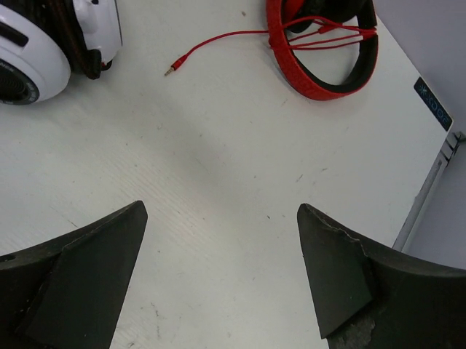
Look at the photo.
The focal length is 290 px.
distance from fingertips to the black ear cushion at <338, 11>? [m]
0.362
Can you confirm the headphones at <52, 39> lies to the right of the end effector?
Nope
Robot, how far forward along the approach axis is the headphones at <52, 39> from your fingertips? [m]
0.134
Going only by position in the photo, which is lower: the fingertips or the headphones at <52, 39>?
The fingertips
